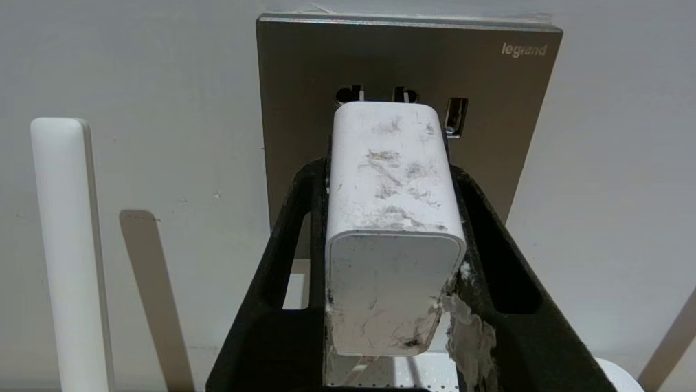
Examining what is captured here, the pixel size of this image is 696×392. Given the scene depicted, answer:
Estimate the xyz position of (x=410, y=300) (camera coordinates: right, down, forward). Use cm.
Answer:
(1.4, 2.4, 10.2)

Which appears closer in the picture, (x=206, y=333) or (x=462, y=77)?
(x=462, y=77)

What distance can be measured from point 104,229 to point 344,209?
0.388 ft

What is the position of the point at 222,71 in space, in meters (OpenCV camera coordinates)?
(-0.037, -0.037, 0.133)

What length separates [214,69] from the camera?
133 mm

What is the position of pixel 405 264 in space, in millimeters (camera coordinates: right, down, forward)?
(12, 14, 94)

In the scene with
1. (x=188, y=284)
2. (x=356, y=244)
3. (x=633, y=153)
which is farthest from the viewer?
(x=188, y=284)

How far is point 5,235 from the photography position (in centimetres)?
16.9

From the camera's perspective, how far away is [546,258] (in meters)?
0.178

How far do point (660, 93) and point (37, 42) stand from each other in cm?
18.9

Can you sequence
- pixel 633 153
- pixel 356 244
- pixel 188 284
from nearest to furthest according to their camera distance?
pixel 356 244
pixel 633 153
pixel 188 284

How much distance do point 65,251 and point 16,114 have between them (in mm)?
59

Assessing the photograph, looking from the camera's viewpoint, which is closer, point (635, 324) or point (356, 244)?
point (356, 244)

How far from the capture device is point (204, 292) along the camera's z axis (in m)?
0.185

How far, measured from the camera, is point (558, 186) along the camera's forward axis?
0.158m

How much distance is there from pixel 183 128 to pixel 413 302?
92mm

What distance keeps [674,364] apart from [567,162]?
0.145 metres

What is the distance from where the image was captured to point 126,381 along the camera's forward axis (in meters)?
0.218

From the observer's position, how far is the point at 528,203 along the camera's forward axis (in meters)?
0.162

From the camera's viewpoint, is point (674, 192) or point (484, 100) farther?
point (674, 192)

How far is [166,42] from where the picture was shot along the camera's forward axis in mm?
129

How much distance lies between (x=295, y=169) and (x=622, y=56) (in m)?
0.104

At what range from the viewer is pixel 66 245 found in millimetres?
114
